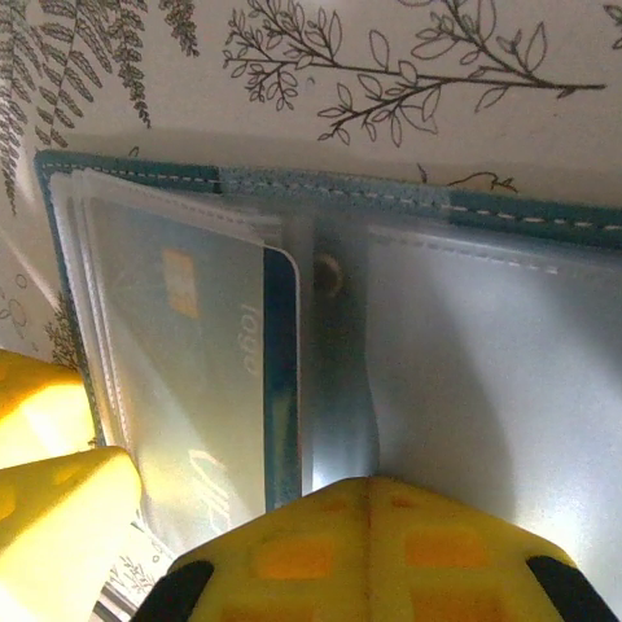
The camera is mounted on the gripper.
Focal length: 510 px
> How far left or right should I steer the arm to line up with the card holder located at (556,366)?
Right: 24 mm.
